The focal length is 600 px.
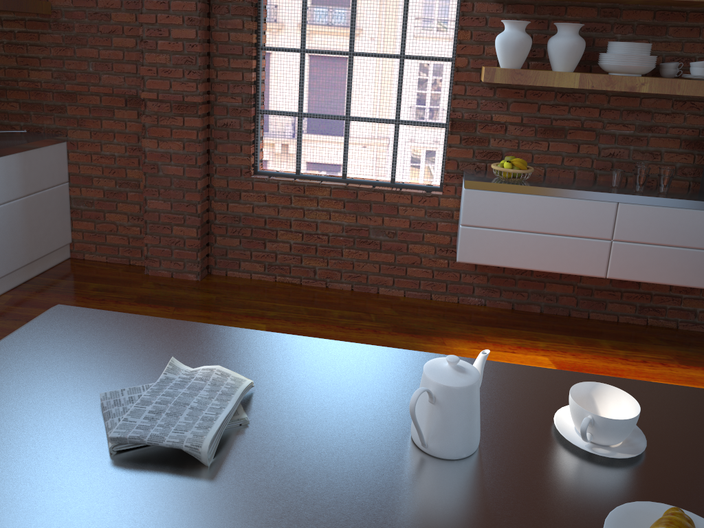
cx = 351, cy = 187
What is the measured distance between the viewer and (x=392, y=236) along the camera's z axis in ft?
12.5

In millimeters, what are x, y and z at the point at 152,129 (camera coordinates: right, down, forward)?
(-1244, -363, 3769)

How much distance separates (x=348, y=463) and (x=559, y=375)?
54cm

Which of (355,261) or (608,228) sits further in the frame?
(355,261)

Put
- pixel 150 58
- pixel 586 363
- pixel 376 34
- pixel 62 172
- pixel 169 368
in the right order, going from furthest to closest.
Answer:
pixel 376 34 > pixel 62 172 > pixel 150 58 > pixel 586 363 > pixel 169 368

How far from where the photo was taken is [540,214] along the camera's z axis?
3.29 meters

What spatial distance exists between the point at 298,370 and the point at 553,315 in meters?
2.87

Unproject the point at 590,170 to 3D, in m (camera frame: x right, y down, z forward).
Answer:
(1.40, -0.10, 3.54)

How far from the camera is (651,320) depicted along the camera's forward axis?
367cm

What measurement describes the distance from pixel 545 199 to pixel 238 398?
255cm

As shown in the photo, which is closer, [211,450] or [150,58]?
[211,450]

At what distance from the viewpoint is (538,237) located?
3323 mm

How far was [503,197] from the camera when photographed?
3.31m

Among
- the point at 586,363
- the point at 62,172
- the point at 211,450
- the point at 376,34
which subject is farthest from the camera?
the point at 376,34

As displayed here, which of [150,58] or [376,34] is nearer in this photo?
[150,58]

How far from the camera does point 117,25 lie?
3808 millimetres

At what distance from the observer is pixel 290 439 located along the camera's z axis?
1.02m

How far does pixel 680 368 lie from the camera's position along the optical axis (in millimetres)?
3180

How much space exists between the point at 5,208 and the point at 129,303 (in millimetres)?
902

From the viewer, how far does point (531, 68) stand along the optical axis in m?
3.46

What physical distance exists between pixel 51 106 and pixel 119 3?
0.85 metres

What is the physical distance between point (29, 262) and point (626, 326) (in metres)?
3.69

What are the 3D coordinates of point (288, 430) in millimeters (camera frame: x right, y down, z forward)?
(-109, 417, 1039)
